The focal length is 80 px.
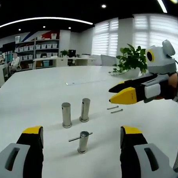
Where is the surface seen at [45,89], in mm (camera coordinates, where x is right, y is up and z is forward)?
(-213, -1, 370)

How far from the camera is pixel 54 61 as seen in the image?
2.814 m

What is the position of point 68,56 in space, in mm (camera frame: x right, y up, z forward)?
(-811, 1371, 3228)

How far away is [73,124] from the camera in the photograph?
0.663 feet

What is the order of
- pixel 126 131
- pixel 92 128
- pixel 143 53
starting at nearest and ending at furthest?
1. pixel 126 131
2. pixel 92 128
3. pixel 143 53

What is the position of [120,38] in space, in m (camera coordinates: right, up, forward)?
(1.222, 1.901, 2.578)

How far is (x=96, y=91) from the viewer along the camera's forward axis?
0.409m

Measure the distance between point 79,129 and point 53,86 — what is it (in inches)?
11.57

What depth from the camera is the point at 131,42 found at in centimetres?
224.8

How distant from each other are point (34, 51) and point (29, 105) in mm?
4799

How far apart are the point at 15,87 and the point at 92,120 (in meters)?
0.454

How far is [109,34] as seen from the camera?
3.001 metres

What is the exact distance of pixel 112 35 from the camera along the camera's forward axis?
287.3cm

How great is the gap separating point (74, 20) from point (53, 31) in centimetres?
182.8

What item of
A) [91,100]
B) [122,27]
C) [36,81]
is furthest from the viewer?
[122,27]

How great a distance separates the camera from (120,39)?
258.8 cm

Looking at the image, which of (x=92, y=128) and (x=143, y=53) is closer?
(x=92, y=128)

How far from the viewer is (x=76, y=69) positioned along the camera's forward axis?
850mm

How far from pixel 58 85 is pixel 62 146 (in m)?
0.342

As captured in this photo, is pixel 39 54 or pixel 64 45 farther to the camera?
pixel 64 45

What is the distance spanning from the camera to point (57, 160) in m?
0.104

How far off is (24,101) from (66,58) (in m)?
2.676

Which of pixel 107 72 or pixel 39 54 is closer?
pixel 107 72
